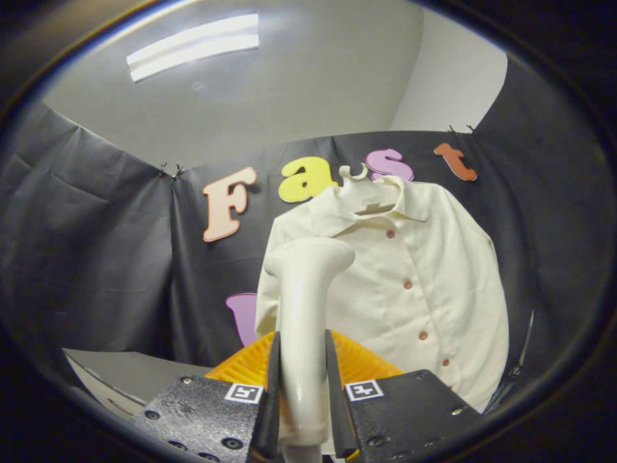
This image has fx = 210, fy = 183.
Could you estimate how much farther pixel x=323, y=83 is from the camera than pixel x=141, y=323 (inches)? No need to be exact.
44

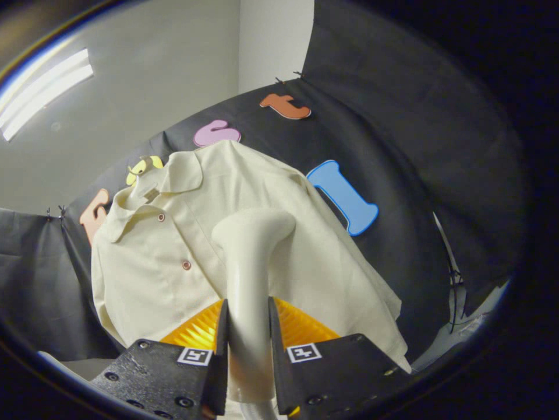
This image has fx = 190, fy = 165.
Could you estimate how much farther pixel x=116, y=126 is from the camera than pixel x=144, y=145 (inches)? No need to be exact.
19

